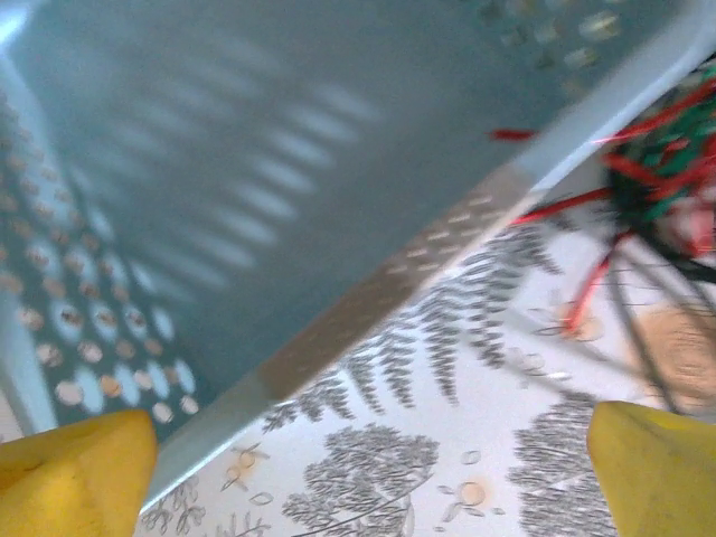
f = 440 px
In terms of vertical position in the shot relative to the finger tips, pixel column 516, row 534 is further down.
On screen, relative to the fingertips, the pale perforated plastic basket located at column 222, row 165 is higher.
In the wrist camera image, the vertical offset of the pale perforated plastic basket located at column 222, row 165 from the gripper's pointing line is 2.5 cm up.
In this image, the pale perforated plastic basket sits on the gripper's left.
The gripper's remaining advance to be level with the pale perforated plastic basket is 14.4 cm.
